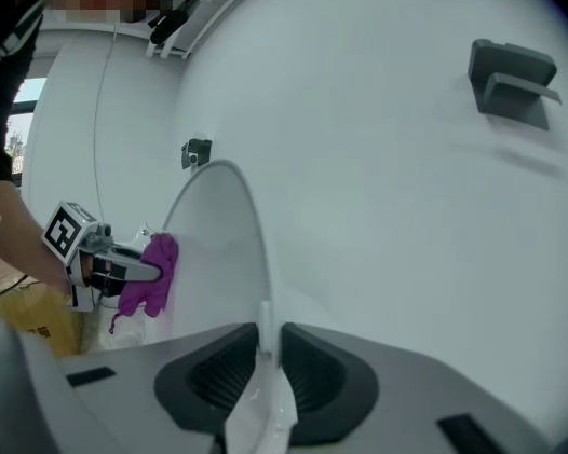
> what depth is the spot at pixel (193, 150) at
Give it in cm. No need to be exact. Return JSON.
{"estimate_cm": 71}
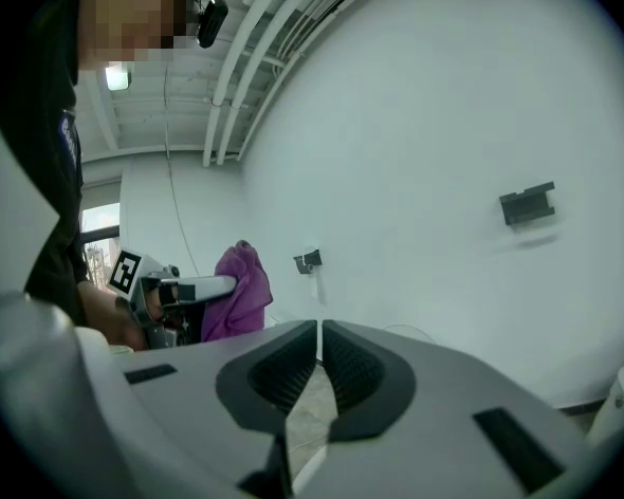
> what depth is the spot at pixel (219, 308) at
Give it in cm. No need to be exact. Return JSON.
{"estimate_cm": 18}
